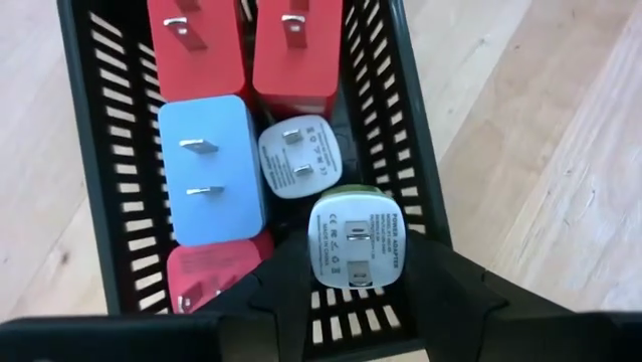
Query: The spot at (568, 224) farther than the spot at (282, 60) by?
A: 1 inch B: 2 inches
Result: B: 2 inches
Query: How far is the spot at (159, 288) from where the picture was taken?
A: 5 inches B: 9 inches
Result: A: 5 inches
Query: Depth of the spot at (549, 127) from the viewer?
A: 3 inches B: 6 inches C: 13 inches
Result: B: 6 inches
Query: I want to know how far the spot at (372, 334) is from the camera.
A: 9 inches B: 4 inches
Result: B: 4 inches
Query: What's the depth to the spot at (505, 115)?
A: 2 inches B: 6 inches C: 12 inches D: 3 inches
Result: B: 6 inches
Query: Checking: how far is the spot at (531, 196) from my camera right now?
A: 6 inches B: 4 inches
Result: A: 6 inches
